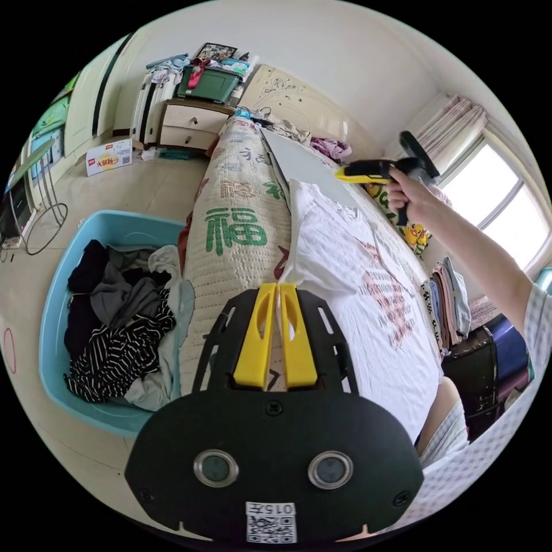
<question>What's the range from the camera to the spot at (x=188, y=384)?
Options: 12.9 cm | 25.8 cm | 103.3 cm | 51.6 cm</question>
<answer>12.9 cm</answer>
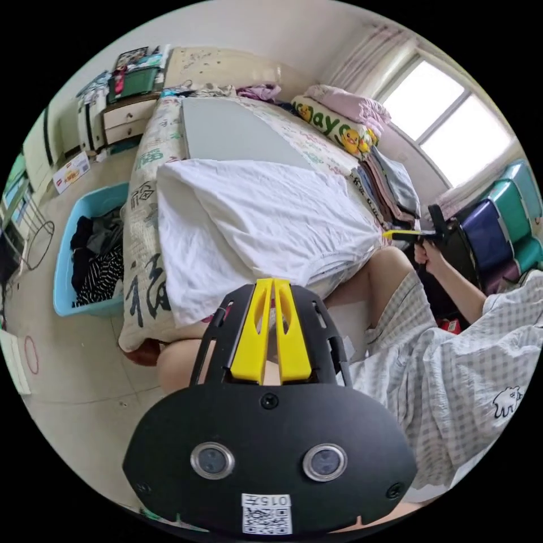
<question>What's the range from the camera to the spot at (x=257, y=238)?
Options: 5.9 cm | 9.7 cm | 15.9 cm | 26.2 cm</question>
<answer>26.2 cm</answer>
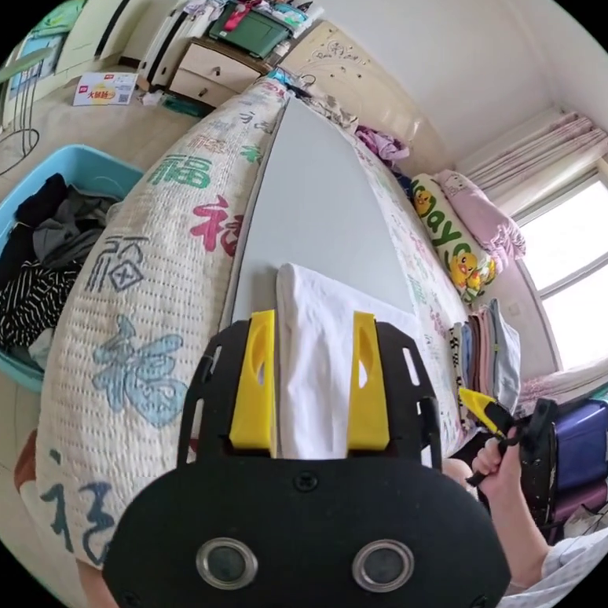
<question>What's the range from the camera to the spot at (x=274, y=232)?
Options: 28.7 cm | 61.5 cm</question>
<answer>28.7 cm</answer>
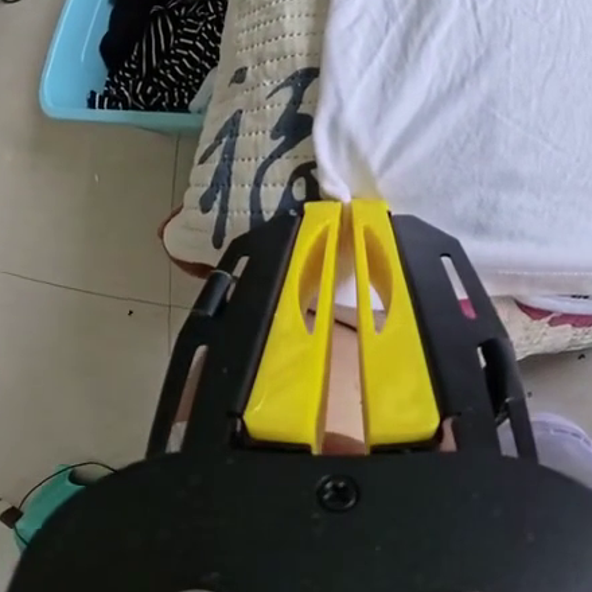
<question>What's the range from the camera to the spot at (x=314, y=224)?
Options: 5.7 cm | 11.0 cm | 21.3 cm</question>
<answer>11.0 cm</answer>
